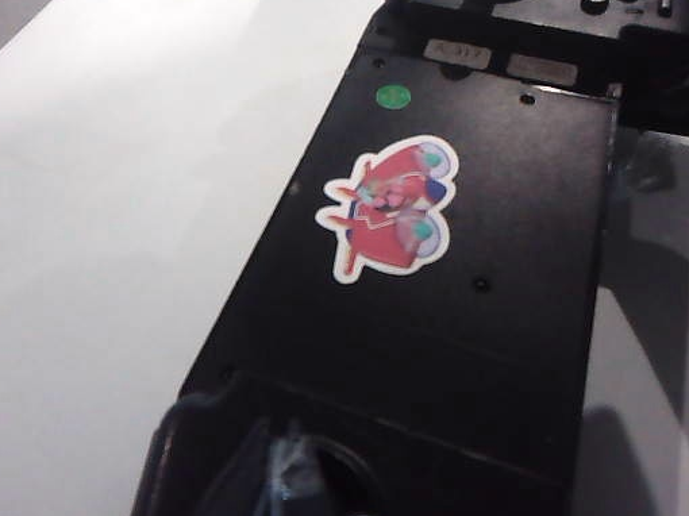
State the lateral offset of the red sticker with respect to the gripper tips.
(1) left 22 millimetres (2) right 22 millimetres
(2) right 22 millimetres
Along the gripper's axis, how far is the red sticker ahead of the jaws?
(1) 146 millimetres (2) 73 millimetres (3) 293 millimetres
(2) 73 millimetres
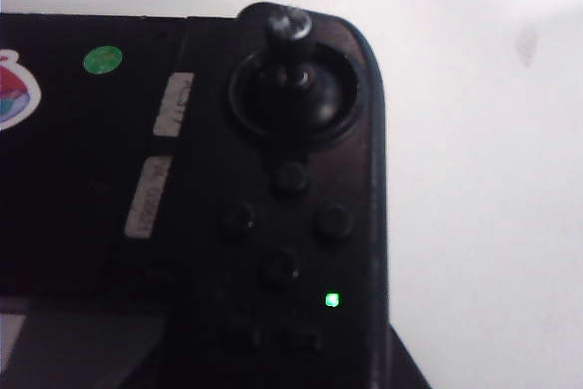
State the lateral offset of the stick at pixel x=288, y=50 with respect to the gripper tips. [millimeters]
right 2 millimetres
Along the gripper's axis, how far is the stick at pixel x=288, y=50 ahead of the jaws?
(1) 19 millimetres (2) 9 millimetres
(1) 19 millimetres
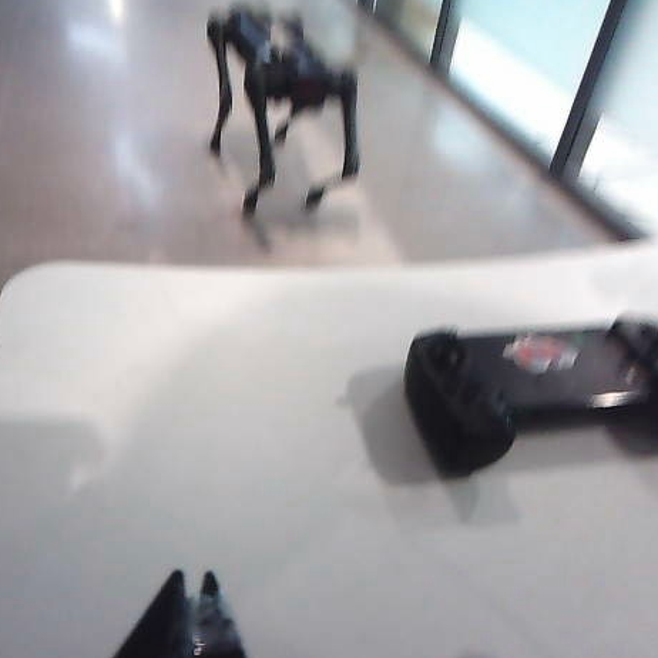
State the lateral offset of the remote control at pixel x=541, y=388 with respect to the gripper tips.
(1) left 205 millimetres (2) right 205 millimetres
(2) right 205 millimetres
Along the gripper's axis, how far is the remote control at pixel x=541, y=388 ahead of the jaws?
(1) 312 millimetres (2) 535 millimetres
(1) 312 millimetres
